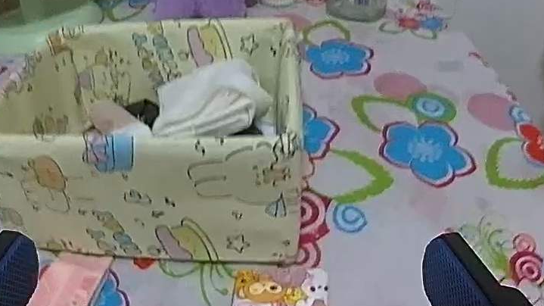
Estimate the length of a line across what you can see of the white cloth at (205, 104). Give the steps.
Physical span: about 7.0 cm
Endpoints: (155, 121), (259, 86)
Apparent span = sqrt((259 - 155)^2 + (121 - 86)^2) = 110 px
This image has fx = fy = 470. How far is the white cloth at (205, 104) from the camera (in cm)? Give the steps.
Distance = focal length * physical span / apparent span = 470 * 7.0 / 110 = 29.9 cm
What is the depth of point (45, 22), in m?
0.609
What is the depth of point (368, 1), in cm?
56.4
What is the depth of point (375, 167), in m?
0.348
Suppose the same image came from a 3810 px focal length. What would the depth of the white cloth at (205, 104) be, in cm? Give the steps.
Distance = focal length * physical span / apparent span = 3810 * 7.0 / 110 = 242.5 cm
